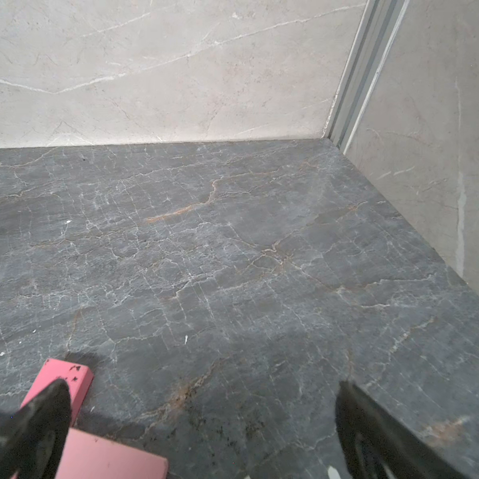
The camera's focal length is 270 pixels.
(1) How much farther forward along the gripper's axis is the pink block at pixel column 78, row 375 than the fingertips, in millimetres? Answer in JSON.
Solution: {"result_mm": 49}
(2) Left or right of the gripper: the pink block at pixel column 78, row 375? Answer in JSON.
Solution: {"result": "left"}
